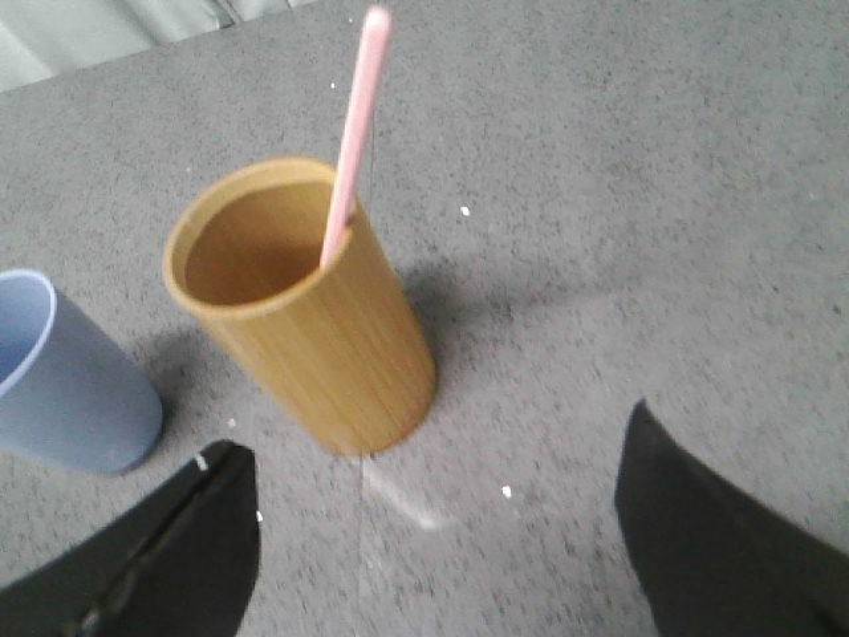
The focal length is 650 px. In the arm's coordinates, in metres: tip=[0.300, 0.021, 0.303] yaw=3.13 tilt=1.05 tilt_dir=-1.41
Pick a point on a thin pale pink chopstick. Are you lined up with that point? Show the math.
Thin pale pink chopstick: pixel (358, 100)
Where the gripper would land if lowered vertically: below the image
Gap right in the image ~ -0.020 m
Gap up in the image ~ 0.126 m
Image right, in the arm's axes = (cos(yaw), sin(yaw)) = (cos(3.13), sin(3.13)) = (-1.000, 0.012)
Image up, in the arm's axes = (-sin(yaw), cos(yaw)) = (-0.012, -1.000)
Move = gap right * image right + gap up * image up = -0.020 * (-1.000, 0.012) + 0.126 * (-0.012, -1.000) = (0.018, -0.126) m
New position = tip + move = (0.300, 0.021) + (0.018, -0.126) = (0.318, -0.105) m
Length of the move = sqrt(0.018**2 + (-0.126)**2) = 0.127 m
Lined up (within 0.02 m)? 0.127 >= 0.02, so no
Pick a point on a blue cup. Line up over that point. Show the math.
Blue cup: pixel (81, 408)
Where the gripper would land if lowered vertically: below the image
Gap right in the image ~ -0.211 m
Gap up in the image ~ 0.114 m
Image right, in the arm's axes = (cos(yaw), sin(yaw)) = (cos(3.13), sin(3.13)) = (-1.000, 0.012)
Image up, in the arm's axes = (-sin(yaw), cos(yaw)) = (-0.012, -1.000)
Move = gap right * image right + gap up * image up = -0.211 * (-1.000, 0.012) + 0.114 * (-0.012, -1.000) = (0.210, -0.117) m
New position = tip + move = (0.300, 0.021) + (0.210, -0.117) = (0.510, -0.096) m
Length of the move = sqrt(0.210**2 + (-0.117)**2) = 0.240 m
Lined up before the move (within 0.02 m)? 0.240 >= 0.02, so no
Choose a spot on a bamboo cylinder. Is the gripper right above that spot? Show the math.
Bamboo cylinder: pixel (328, 337)
Where the gripper would land if lowered vertically: below the image
Gap right in the image ~ -0.067 m
Gap up in the image ~ 0.103 m
Image right, in the arm's axes = (cos(yaw), sin(yaw)) = (cos(3.13), sin(3.13)) = (-1.000, 0.012)
Image up, in the arm's axes = (-sin(yaw), cos(yaw)) = (-0.012, -1.000)
Move = gap right * image right + gap up * image up = -0.067 * (-1.000, 0.012) + 0.103 * (-0.012, -1.000) = (0.066, -0.104) m
New position = tip + move = (0.300, 0.021) + (0.066, -0.104) = (0.366, -0.083) m
Length of the move = sqrt(0.066**2 + (-0.104)**2) = 0.123 m
Lined up (within 0.02 m)? 0.123 >= 0.02, so no
